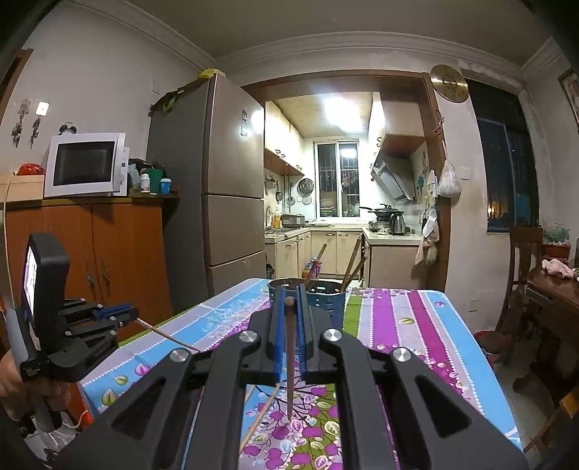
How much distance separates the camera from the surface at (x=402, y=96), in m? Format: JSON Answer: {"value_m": 1.457}
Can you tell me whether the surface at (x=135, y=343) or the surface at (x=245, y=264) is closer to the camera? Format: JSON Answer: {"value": "surface at (x=135, y=343)"}
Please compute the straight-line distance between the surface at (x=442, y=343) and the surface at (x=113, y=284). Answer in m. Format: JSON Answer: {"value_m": 1.143}
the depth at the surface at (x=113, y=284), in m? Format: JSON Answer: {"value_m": 0.704}
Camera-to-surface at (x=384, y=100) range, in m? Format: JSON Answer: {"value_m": 1.520}
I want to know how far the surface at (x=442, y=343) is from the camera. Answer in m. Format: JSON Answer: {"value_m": 0.366}
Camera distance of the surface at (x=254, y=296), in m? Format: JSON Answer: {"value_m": 0.730}
